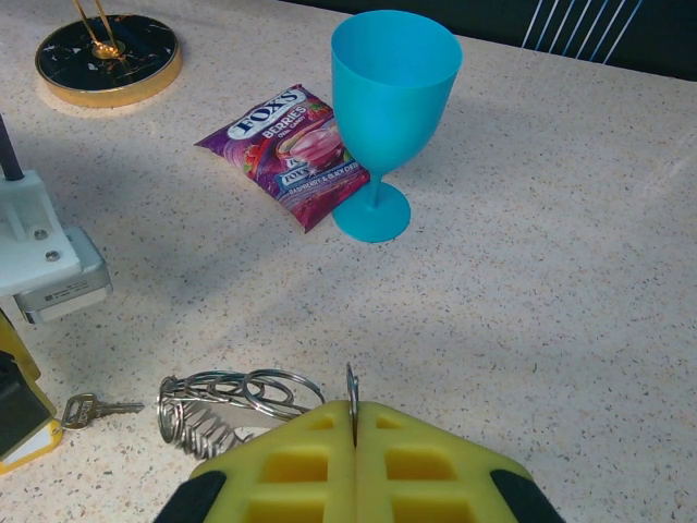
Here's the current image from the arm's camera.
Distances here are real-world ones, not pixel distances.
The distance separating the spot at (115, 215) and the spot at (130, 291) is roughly 3.4 inches.
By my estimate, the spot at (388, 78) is 12.1 inches from the camera.
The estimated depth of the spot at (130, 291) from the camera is 13.8 inches.
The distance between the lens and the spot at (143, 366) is 12.5 inches.
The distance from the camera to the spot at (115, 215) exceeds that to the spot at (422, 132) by 4.1 inches.
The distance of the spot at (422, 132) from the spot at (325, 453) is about 9.9 inches.
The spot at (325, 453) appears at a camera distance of 2.8 inches.
